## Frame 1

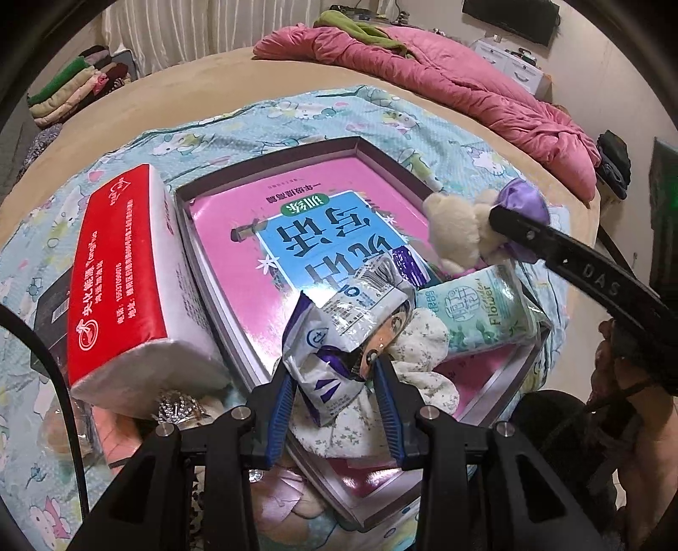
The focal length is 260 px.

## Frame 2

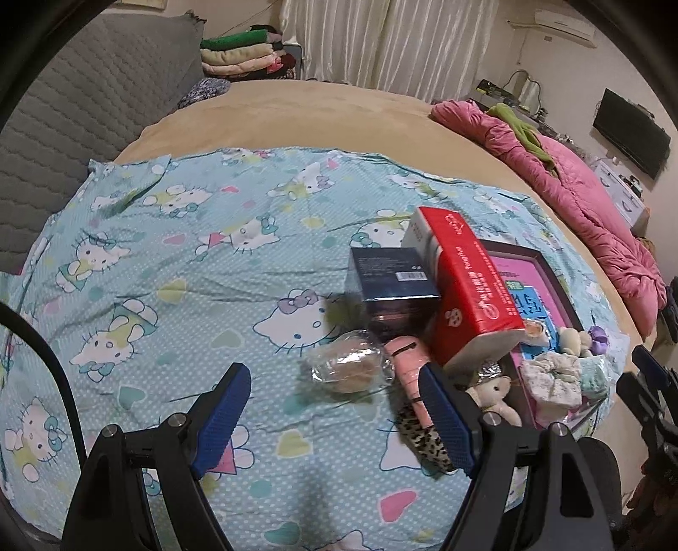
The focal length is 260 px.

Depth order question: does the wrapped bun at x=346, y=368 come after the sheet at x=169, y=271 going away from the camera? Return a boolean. False
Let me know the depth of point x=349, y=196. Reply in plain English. From where the picture was taken, point x=349, y=196 is about 42.4 centimeters away.
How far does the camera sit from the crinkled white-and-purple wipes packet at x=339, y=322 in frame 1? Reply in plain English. From the lens, the crinkled white-and-purple wipes packet at x=339, y=322 in frame 1 is about 10.9 centimeters away.
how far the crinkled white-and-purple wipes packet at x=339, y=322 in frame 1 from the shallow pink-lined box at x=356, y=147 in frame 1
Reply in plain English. Going straight from the crinkled white-and-purple wipes packet at x=339, y=322 in frame 1 to the shallow pink-lined box at x=356, y=147 in frame 1 covers 26.9 centimeters.
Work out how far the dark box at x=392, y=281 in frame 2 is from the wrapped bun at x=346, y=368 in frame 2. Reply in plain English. The segment joining the dark box at x=392, y=281 in frame 2 and the wrapped bun at x=346, y=368 in frame 2 has a length of 8.8 centimeters.
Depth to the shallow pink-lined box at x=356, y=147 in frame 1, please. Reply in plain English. The distance between the lens and the shallow pink-lined box at x=356, y=147 in frame 1 is 28.8 centimeters.
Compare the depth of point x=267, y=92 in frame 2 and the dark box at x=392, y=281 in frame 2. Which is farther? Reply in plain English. Between point x=267, y=92 in frame 2 and the dark box at x=392, y=281 in frame 2, the more distant from the lens is point x=267, y=92 in frame 2.
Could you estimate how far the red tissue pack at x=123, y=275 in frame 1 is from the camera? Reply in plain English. Seen from the camera, the red tissue pack at x=123, y=275 in frame 1 lies at a depth of 9.8 centimeters.
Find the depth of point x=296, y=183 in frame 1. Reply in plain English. The distance from the camera to point x=296, y=183 in frame 1 comes out to 25.6 centimeters.
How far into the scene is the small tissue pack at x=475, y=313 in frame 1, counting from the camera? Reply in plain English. The small tissue pack at x=475, y=313 in frame 1 is at a depth of 15.3 centimeters.
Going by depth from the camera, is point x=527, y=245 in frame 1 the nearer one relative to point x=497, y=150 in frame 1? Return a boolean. True
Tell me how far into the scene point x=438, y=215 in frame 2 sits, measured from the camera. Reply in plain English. The camera sees point x=438, y=215 in frame 2 at a depth of 28.1 centimeters.
